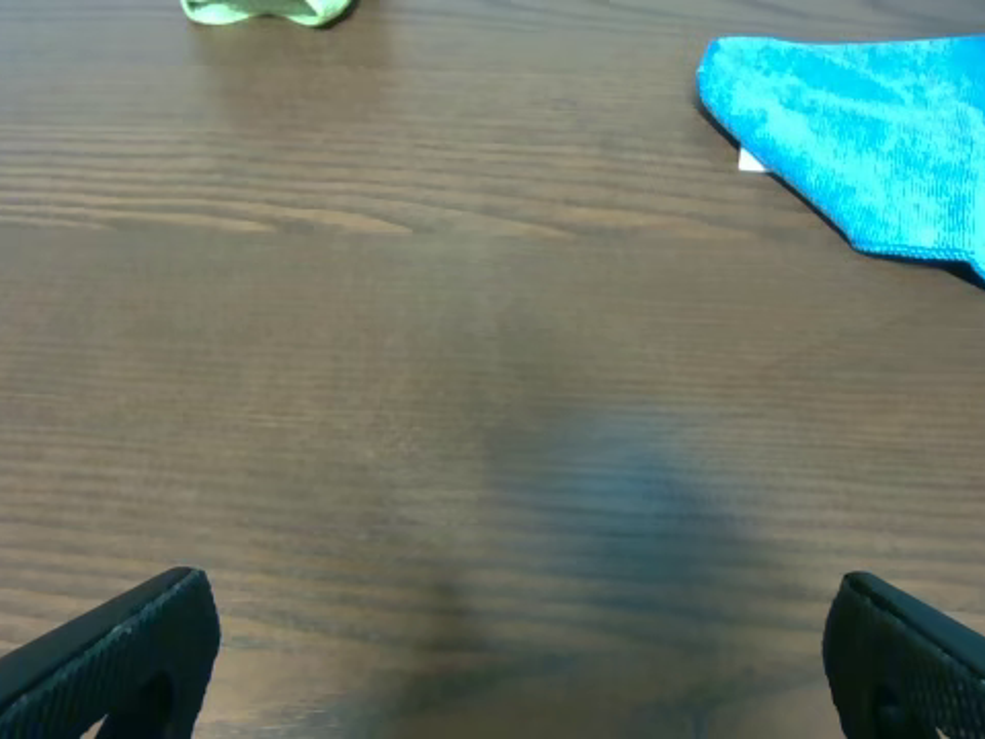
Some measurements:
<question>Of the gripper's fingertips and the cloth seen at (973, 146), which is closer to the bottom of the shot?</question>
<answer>the gripper's fingertips</answer>
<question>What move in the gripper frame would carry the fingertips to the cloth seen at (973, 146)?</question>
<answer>232 mm right; 27 mm up; 280 mm forward</answer>
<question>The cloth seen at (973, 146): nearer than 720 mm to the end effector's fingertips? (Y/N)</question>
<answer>Y</answer>
